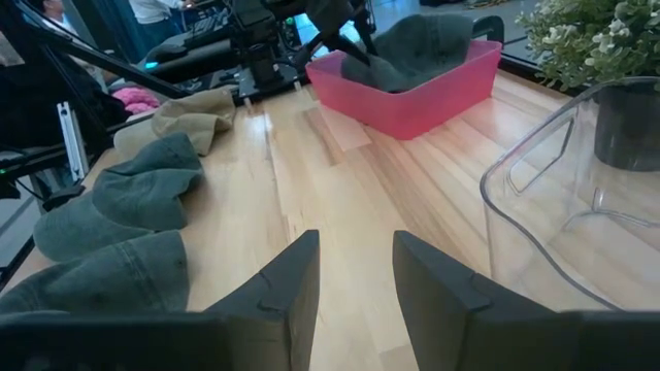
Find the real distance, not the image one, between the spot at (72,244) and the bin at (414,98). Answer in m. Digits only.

0.419

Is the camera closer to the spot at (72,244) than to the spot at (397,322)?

no

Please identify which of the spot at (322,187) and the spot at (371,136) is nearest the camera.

spot at (322,187)

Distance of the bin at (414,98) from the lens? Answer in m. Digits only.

0.393

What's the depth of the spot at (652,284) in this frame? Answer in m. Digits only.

0.214

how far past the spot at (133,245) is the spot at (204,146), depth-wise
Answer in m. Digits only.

0.242

